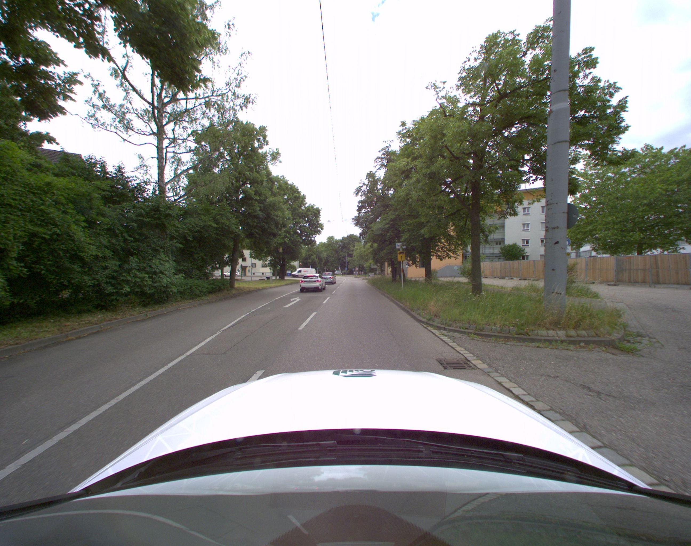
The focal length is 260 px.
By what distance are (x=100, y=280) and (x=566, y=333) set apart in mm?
13220

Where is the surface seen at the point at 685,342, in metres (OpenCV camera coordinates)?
(6.37, 1.34, 4.92)

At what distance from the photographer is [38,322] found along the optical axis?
23.4 feet

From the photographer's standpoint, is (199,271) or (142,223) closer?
(142,223)

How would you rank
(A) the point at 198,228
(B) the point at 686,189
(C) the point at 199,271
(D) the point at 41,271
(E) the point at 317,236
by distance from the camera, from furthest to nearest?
1. (E) the point at 317,236
2. (B) the point at 686,189
3. (C) the point at 199,271
4. (A) the point at 198,228
5. (D) the point at 41,271

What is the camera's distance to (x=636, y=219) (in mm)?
23563

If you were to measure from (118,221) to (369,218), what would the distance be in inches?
742

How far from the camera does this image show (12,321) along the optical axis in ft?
22.8

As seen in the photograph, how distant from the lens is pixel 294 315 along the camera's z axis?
30.7ft

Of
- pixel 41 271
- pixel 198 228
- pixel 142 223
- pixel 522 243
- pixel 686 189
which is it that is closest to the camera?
pixel 41 271

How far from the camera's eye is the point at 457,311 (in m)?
7.12

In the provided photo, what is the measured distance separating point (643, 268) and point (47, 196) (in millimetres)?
30504

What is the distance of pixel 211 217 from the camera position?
15.4m

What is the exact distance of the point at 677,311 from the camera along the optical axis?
788 centimetres

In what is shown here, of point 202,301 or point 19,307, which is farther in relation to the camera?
point 202,301

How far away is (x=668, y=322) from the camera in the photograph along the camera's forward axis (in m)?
6.41

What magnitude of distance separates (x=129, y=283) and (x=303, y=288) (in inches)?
444

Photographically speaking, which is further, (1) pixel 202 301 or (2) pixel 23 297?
(1) pixel 202 301

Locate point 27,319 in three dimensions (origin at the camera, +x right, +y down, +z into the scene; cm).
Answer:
(-890, 130, 712)

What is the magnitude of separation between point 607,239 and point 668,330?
98.2 ft

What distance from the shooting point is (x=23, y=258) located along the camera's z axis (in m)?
6.35

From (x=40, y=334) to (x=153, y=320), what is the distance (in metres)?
2.92

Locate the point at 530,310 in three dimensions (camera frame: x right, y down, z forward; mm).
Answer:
(4144, 885, 5939)
